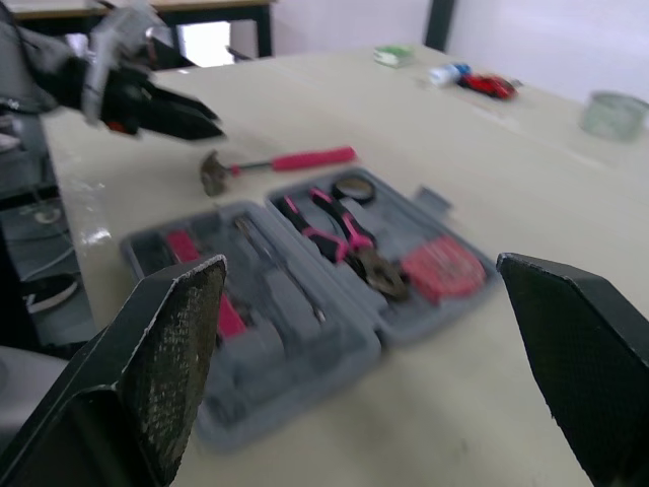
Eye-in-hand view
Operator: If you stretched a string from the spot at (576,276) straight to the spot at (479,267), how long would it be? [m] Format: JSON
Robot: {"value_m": 0.249}
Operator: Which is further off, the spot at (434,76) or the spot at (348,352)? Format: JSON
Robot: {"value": "spot at (434,76)"}
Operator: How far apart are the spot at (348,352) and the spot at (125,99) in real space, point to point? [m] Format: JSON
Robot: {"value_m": 0.295}
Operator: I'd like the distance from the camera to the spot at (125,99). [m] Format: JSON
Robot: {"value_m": 0.355}
